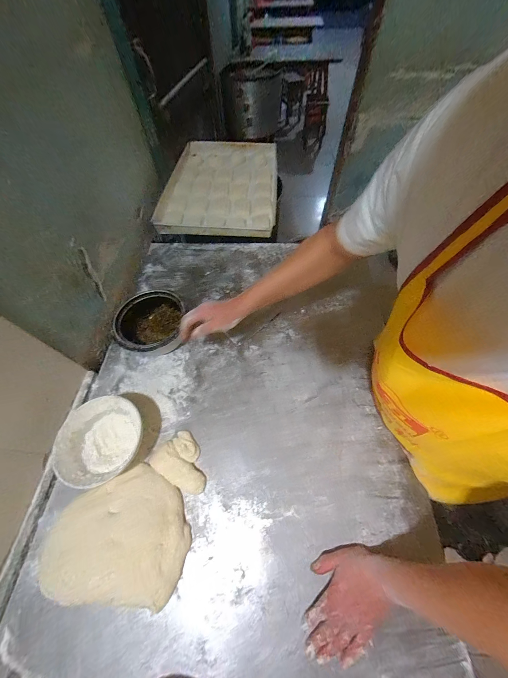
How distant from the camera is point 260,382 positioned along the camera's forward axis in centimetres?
61.0

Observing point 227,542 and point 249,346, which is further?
point 249,346

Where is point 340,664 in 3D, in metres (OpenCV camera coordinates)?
(0.133, 0.499, 0.371)

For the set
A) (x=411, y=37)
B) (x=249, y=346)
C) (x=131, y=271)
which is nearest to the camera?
(x=249, y=346)

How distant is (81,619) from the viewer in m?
0.41

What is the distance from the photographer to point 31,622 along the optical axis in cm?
40.8

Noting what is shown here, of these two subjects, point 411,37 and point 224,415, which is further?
point 411,37

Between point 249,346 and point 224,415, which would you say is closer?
point 224,415

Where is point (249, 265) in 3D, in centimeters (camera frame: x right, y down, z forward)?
(-1.6, -24.9, 82.1)

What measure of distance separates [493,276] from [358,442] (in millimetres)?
438

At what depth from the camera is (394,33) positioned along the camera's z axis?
1.10 meters

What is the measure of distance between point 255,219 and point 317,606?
987mm

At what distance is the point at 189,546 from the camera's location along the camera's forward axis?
0.45 meters

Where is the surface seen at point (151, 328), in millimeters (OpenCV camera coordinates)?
(-297, -31, 699)

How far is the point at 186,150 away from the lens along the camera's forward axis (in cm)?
102.2

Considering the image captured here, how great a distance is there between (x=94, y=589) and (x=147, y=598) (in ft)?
0.29

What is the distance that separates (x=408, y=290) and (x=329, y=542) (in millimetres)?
468

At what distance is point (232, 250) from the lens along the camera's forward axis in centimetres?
85.8

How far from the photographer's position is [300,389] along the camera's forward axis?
0.60 meters

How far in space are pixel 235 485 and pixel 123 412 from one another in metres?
0.29

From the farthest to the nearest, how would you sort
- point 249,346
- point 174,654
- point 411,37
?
point 411,37 → point 249,346 → point 174,654

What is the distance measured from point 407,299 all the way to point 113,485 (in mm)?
617

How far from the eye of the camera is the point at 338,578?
404 millimetres
